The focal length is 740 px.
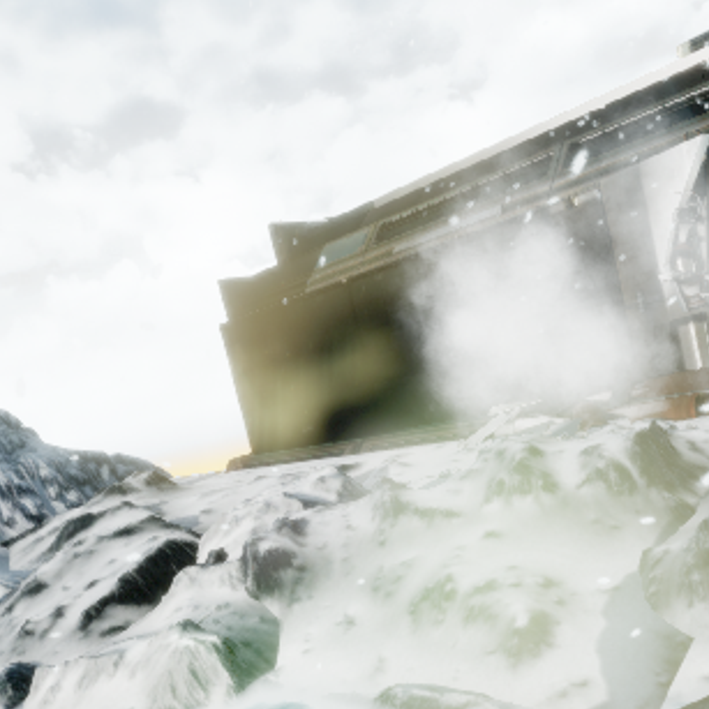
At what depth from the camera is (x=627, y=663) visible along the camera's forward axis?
4.47 meters

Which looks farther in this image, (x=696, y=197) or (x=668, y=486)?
(x=696, y=197)

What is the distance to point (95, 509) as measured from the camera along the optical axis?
12293 mm

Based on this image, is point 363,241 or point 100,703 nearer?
point 100,703

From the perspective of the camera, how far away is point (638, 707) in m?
4.10

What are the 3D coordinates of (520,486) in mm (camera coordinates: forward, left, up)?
(6491, -1460, -1195)

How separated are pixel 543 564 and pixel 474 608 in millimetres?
734

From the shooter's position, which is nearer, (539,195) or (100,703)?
(100,703)

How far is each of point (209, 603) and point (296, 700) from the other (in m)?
1.64

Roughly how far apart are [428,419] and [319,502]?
13.5 ft

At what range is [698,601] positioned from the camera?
474cm

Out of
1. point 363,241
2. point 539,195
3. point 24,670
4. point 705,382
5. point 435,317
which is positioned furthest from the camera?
point 363,241

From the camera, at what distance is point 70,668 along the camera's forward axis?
6180mm

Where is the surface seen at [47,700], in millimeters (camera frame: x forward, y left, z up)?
(6044, 2695, -3044)

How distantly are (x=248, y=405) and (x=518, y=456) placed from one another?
9.06m

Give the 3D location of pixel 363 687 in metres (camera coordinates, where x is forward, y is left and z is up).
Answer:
(5.22, -0.07, -2.48)

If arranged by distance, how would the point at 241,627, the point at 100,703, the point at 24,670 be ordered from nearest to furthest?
the point at 100,703 → the point at 241,627 → the point at 24,670

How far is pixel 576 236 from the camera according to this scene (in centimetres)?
1038

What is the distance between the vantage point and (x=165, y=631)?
19.5 feet

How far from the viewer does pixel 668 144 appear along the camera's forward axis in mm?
9752

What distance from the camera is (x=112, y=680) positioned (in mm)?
5927

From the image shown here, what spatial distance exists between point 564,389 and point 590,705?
637 cm

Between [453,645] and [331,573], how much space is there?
1804 mm
